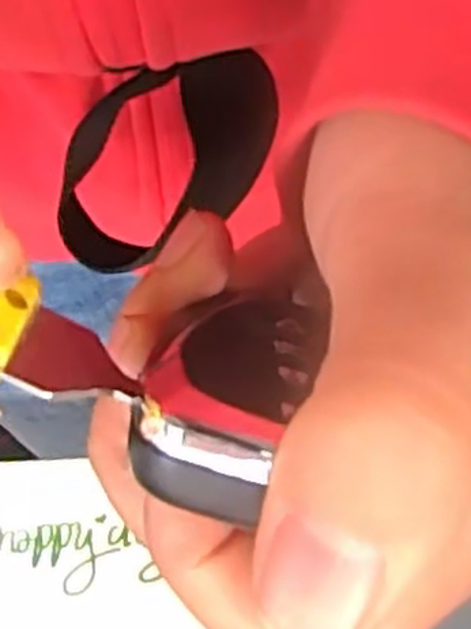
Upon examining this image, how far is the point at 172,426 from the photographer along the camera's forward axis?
0.355 ft

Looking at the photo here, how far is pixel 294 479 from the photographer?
0.096m

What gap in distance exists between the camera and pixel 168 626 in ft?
1.232

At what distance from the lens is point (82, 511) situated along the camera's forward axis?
0.401 m

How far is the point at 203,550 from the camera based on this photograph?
0.407 feet

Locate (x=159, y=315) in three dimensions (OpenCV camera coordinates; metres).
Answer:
(-0.012, 0.000, 0.153)

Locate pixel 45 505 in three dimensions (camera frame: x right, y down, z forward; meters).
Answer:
(-0.082, 0.083, 0.403)

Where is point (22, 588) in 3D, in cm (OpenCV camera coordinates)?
(-8.9, 11.5, 38.7)

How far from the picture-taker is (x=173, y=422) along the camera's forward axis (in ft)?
0.355

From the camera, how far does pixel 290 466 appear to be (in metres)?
0.097

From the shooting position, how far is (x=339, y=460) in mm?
93

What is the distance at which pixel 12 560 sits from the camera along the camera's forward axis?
15.49 inches
